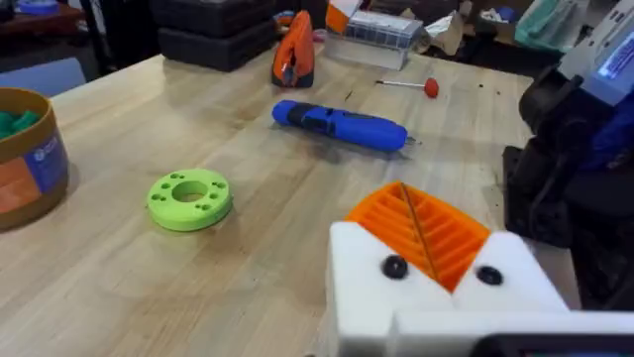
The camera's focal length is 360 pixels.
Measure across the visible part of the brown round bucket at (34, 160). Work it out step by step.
Physical size ~ 13.7 cm
Opposite edges: (34, 92), (34, 218)
Size in pixels = 218 - 92 = 126 px
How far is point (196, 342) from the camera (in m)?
0.285
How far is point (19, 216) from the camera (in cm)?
35.6
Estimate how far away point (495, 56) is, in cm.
125.6
